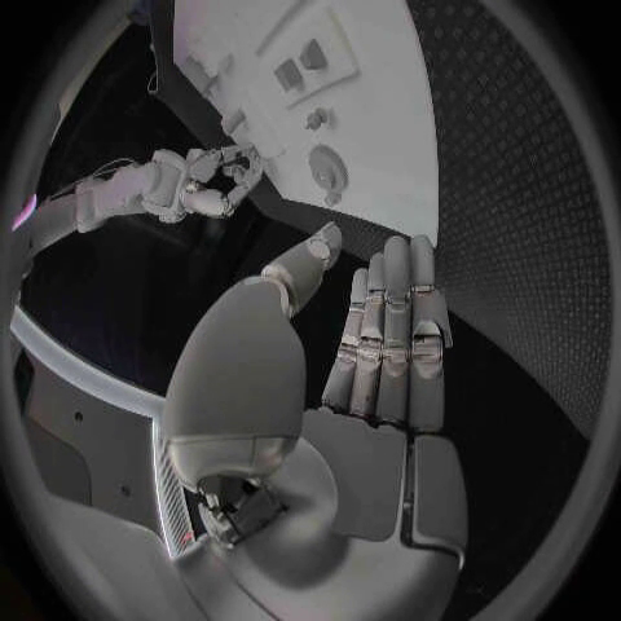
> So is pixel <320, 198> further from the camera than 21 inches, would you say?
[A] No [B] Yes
[A]
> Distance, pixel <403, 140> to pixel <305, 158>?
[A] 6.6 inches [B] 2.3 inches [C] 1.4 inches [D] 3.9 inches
[A]
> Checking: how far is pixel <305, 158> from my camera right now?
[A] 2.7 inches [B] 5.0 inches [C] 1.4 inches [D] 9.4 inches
[D]
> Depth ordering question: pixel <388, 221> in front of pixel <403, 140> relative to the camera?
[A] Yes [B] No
[B]
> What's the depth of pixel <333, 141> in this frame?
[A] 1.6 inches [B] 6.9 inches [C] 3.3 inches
[B]
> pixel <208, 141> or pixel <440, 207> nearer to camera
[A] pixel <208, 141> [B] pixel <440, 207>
[B]
